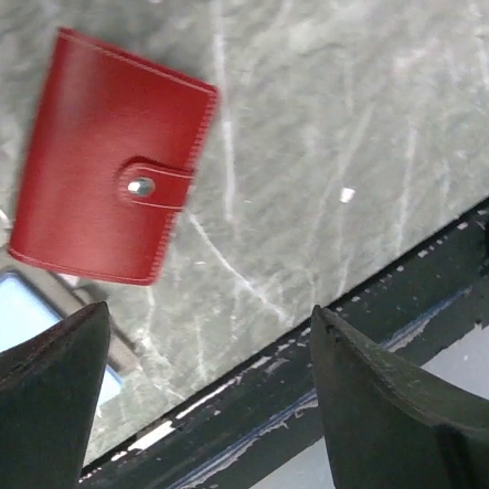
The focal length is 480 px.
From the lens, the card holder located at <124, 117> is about 21 centimeters away.
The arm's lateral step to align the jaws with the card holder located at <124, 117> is 4 centimeters to the left.
